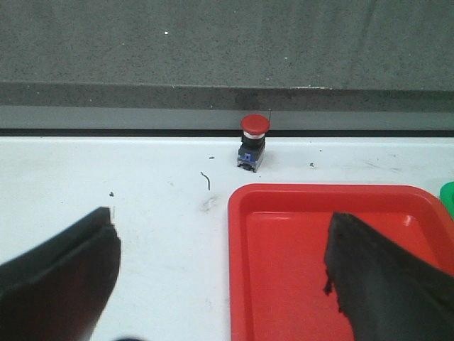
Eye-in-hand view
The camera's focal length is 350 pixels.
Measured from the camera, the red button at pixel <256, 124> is 0.449 meters away.
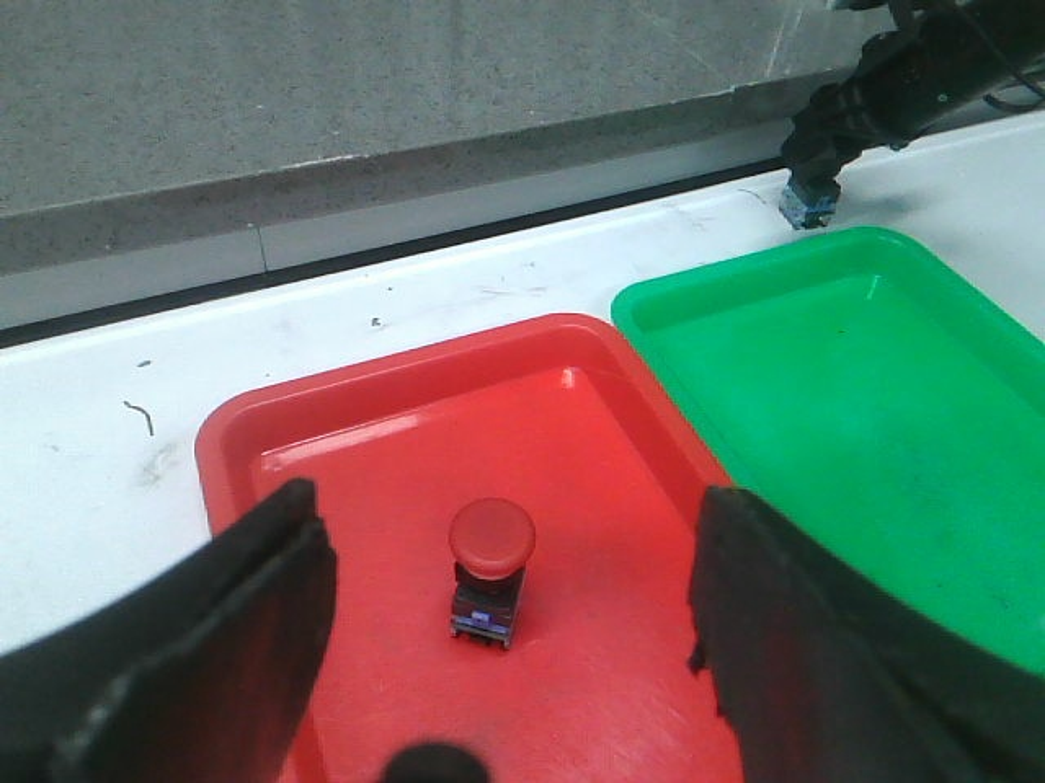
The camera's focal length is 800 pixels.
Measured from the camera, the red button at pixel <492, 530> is 0.349 meters away.
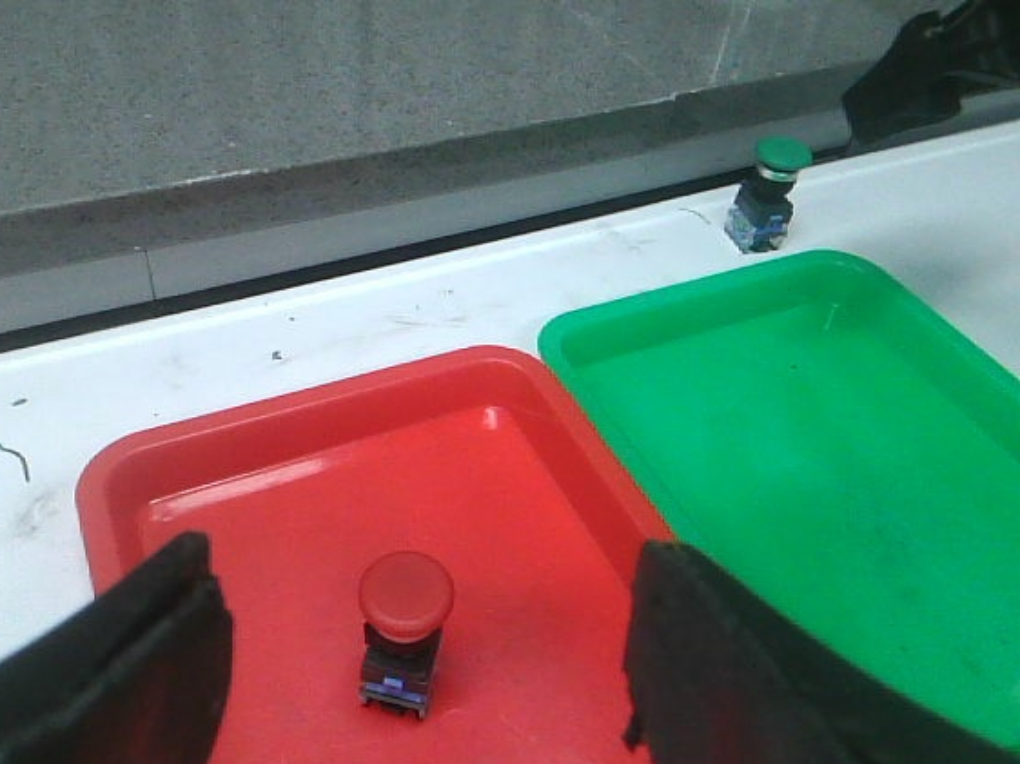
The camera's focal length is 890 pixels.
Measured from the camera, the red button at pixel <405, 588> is 0.348 meters away.
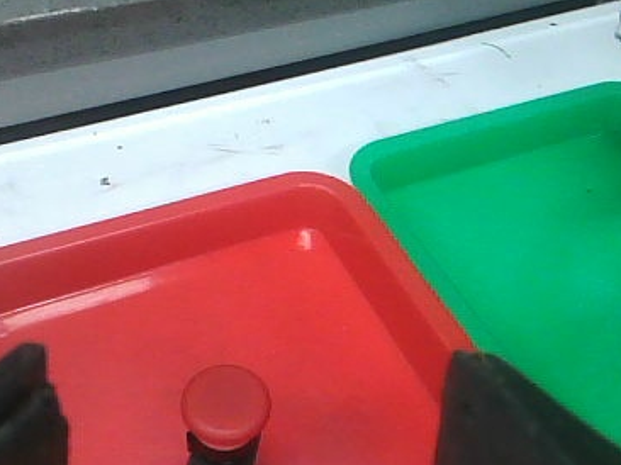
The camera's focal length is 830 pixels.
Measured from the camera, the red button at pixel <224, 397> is 0.349 meters away.
